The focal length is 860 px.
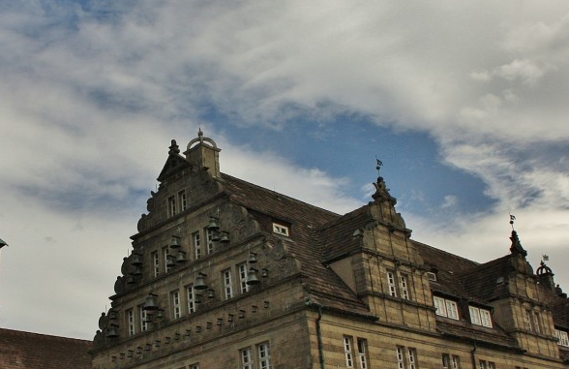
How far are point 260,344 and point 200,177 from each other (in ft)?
29.0

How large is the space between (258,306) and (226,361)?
2758 millimetres

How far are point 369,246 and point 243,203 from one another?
5.87 meters

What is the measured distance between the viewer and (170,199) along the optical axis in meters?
40.6

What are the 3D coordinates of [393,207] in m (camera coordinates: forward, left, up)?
(39.58, -4.93, -1.07)

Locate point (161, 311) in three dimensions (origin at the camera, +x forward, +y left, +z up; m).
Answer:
(38.91, 5.64, -5.81)

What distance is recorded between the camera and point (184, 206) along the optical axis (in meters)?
39.7

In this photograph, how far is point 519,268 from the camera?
4801 cm

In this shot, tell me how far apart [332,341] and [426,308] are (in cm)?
725

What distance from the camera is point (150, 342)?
128ft

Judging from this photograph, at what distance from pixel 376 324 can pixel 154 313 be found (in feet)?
34.1

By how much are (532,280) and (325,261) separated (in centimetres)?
1663

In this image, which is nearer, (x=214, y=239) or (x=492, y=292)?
(x=214, y=239)

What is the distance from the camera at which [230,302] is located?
116 ft

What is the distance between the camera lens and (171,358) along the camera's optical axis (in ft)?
123

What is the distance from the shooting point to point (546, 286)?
2505 inches

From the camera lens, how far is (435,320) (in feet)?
128

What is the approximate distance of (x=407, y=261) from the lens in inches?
1522

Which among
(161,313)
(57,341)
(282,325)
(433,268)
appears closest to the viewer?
(282,325)

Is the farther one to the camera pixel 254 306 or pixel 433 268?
pixel 433 268

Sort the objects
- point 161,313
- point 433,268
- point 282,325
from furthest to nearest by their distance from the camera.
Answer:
point 433,268, point 161,313, point 282,325

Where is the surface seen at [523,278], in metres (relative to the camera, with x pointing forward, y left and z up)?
(48.11, -13.05, -5.17)

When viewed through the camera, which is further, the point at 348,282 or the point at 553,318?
the point at 553,318
